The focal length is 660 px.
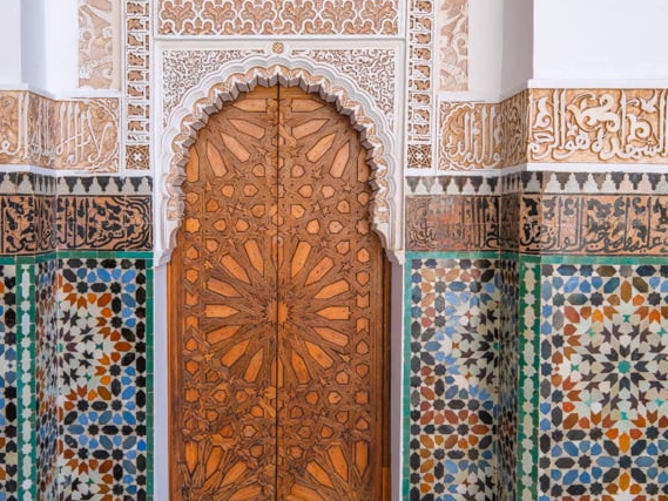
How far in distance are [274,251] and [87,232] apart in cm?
63

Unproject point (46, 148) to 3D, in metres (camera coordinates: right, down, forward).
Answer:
(-0.91, -0.32, 2.04)

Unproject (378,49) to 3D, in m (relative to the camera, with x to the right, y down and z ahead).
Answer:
(0.14, -0.66, 2.17)

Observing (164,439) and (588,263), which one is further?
(164,439)

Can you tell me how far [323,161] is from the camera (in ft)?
7.58

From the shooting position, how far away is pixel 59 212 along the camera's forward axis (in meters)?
2.12

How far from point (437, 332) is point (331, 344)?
388 mm

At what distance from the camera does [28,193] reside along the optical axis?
1907 mm

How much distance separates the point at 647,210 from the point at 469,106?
619 mm

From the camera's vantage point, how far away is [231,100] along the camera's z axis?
7.43ft

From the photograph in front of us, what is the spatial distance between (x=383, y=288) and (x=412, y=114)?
604 millimetres

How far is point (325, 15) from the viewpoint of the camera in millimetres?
2143

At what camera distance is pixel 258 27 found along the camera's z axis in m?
2.14

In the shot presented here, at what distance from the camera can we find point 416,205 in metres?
2.18

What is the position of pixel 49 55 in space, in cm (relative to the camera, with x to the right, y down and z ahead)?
(-93, -64, 210)

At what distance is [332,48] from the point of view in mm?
2169

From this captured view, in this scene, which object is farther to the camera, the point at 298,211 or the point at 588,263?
the point at 298,211

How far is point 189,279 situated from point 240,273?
18 cm

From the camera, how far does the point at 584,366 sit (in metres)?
1.91

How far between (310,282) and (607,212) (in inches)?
38.2
